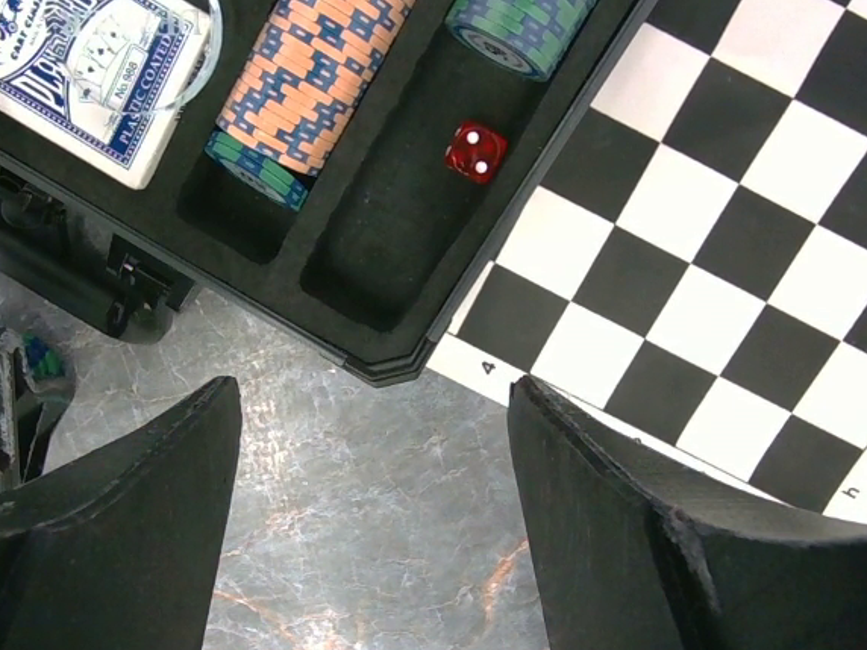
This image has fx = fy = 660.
**Question:** open gripper how much for the red die seen at <479, 146>? Round it.
**Answer:** 2 cm

**Question:** What's the z-distance of the red die seen at <479, 146> from the camera? Round it.
**Answer:** 23 cm

